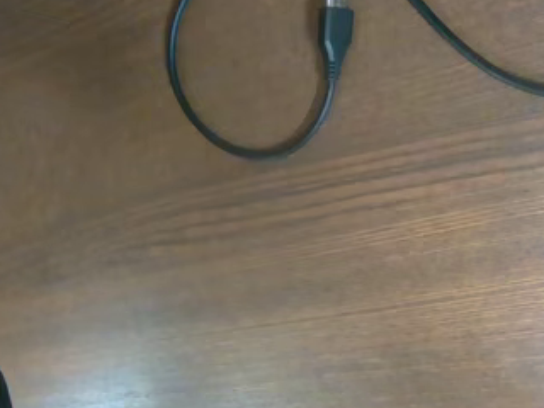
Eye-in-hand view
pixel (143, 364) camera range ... 0.44 metres
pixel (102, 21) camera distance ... 0.40 metres
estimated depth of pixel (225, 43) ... 0.37 metres
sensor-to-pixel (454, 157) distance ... 0.33 metres
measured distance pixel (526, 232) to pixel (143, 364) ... 0.30 metres
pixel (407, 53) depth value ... 0.33 metres
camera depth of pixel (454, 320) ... 0.35 metres
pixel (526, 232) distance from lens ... 0.33 metres
